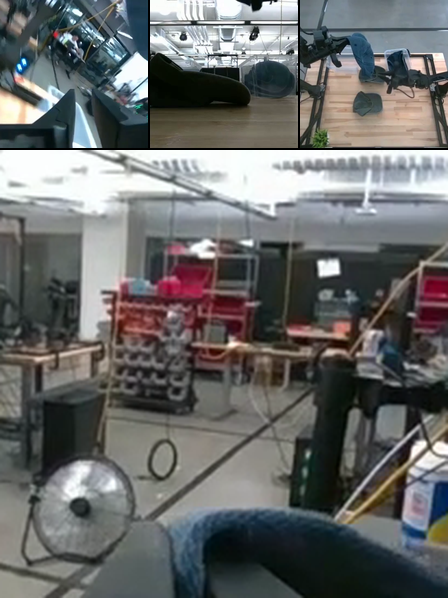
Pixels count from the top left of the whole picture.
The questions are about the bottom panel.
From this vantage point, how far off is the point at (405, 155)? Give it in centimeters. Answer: roughly 533.9 centimeters
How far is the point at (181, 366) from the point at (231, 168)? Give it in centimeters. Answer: roughly 162.1 centimeters
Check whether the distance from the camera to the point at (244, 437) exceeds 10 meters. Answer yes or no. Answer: no
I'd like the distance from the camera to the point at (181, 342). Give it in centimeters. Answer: roughly 595.3 centimeters
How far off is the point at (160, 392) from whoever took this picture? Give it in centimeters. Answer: roughly 605.6 centimeters
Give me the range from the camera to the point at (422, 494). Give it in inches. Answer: roughly 51.6 inches
